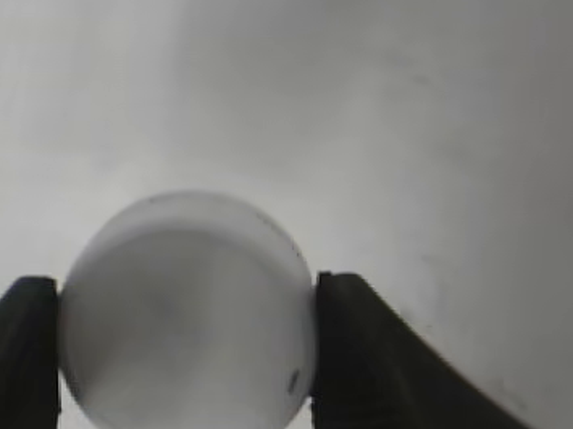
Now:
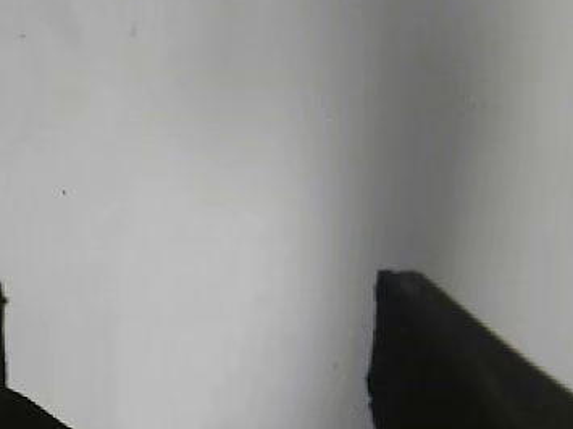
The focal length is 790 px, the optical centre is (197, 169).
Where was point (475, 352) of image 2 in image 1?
on the gripper
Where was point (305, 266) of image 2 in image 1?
out of view
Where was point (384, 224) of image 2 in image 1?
out of view
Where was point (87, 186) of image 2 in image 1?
out of view
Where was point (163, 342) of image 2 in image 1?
out of view
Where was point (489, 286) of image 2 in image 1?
out of view
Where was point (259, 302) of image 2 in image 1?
out of view
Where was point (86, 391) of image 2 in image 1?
out of view
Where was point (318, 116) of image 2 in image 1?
out of view
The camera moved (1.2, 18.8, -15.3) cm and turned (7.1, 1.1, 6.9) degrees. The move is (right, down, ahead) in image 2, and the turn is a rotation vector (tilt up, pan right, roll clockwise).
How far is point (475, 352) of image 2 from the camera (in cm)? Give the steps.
In image 1: it moves with the camera, so can't triangulate
Depth by eye ≈ 9.3 cm
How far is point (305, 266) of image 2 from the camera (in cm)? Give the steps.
In image 1: out of view, so can't triangulate
Depth by eye ≈ 35.7 cm
